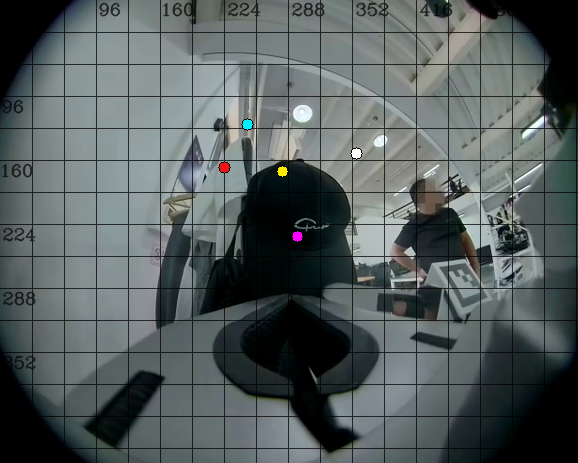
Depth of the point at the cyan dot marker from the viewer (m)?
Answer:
2.94 meters
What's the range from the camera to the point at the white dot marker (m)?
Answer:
5.38 meters
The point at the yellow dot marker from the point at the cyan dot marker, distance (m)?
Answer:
3.98 meters
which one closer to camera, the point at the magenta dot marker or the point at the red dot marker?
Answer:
the point at the magenta dot marker
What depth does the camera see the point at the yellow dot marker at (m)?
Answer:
0.19 meters
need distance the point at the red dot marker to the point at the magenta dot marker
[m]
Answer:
0.30 meters
